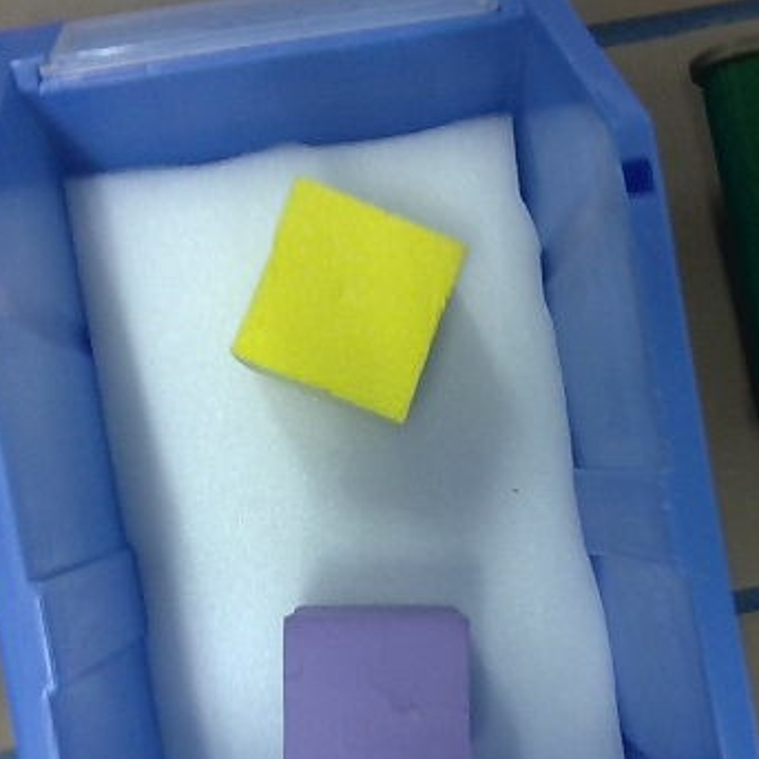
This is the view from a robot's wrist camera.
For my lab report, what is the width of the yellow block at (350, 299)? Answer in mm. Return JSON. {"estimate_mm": 59}
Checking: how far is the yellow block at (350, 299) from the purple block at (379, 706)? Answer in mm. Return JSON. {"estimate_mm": 133}
